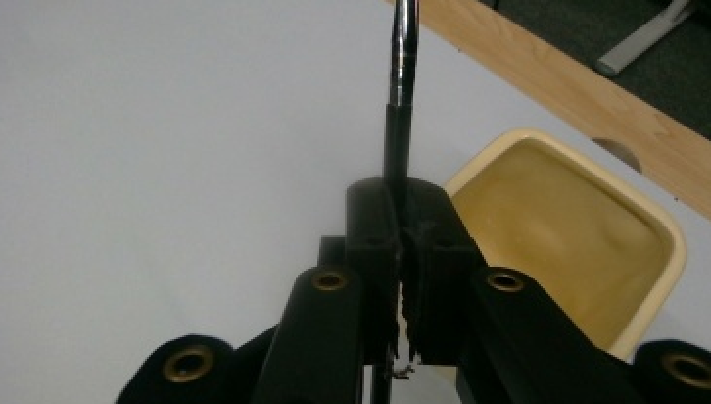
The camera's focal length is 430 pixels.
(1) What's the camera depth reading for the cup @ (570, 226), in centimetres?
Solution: about 20.2 cm
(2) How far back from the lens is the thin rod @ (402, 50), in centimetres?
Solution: about 9.9 cm
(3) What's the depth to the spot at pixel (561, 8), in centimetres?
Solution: about 145.8 cm
